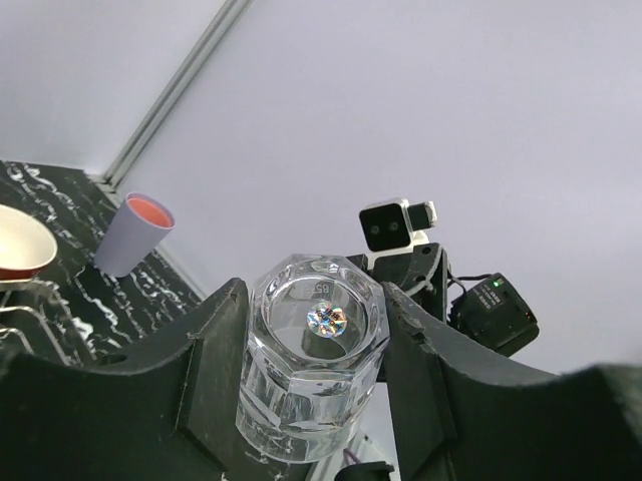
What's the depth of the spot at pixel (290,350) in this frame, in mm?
118 mm.

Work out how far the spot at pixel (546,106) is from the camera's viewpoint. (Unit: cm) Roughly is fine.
Somewhere near 66 cm.

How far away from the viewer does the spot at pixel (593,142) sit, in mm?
Approximately 651 mm.

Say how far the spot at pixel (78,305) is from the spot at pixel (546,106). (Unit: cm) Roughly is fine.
That's roughly 80 cm.

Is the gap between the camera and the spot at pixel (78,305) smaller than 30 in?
yep

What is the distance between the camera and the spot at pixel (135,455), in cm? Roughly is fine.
I'd say 6 cm.

